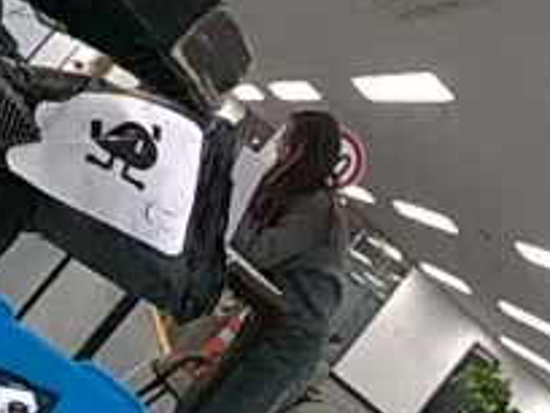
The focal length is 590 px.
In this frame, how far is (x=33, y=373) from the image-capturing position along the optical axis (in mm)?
520

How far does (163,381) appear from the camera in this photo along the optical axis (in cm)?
208.6

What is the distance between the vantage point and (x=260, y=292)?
1.483 m

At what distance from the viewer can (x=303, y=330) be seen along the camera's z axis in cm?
162.3

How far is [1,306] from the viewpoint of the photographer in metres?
0.516

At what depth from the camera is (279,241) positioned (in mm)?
1704

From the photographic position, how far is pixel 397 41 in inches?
147.98

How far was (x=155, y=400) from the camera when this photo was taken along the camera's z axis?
2203 mm

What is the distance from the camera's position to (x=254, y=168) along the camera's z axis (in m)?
1.450
